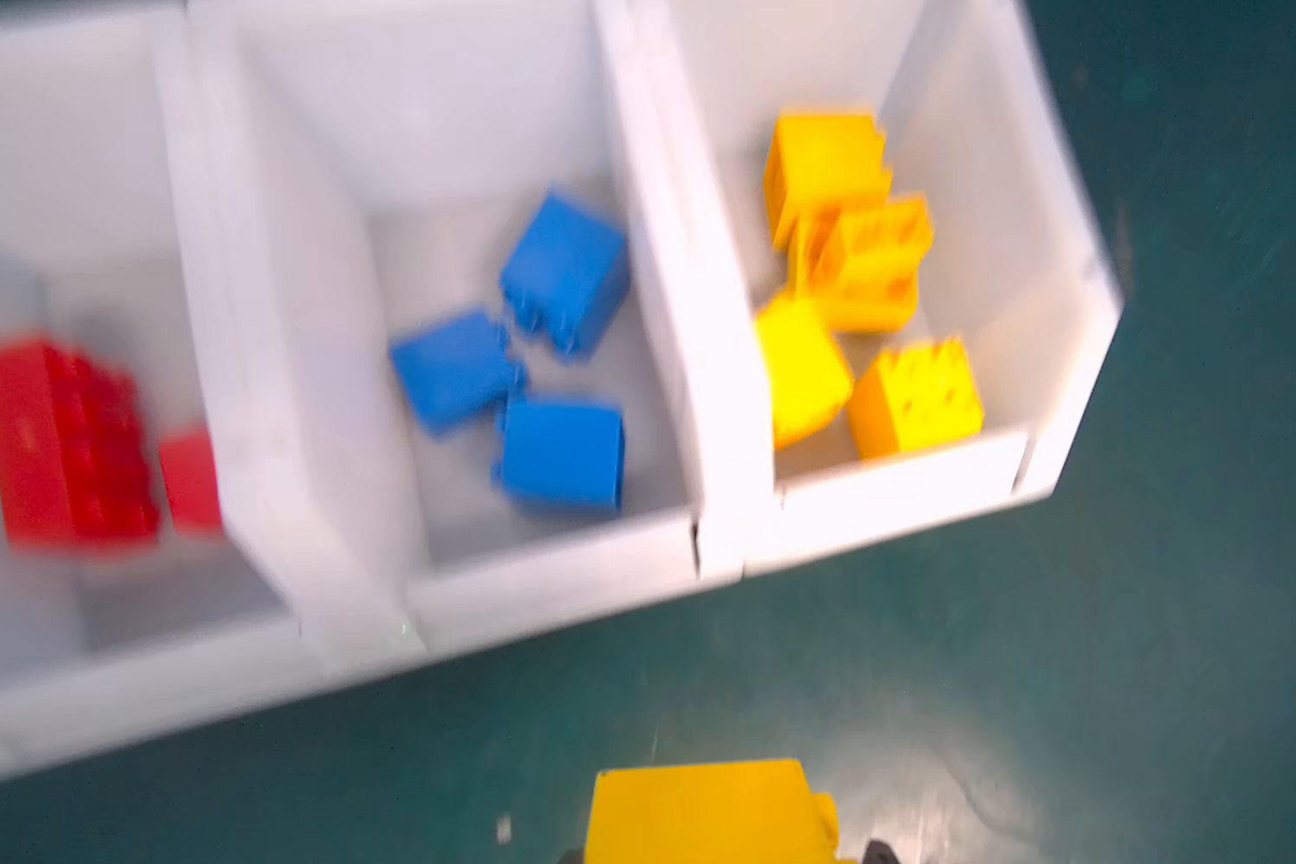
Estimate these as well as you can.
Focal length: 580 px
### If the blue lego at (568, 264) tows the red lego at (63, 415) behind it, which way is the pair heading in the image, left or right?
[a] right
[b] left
a

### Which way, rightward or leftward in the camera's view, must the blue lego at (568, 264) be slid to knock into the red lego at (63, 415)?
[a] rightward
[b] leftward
b

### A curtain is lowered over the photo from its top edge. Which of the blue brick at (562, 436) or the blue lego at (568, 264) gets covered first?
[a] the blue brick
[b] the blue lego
b

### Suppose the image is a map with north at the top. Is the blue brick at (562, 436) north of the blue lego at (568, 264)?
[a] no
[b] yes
a

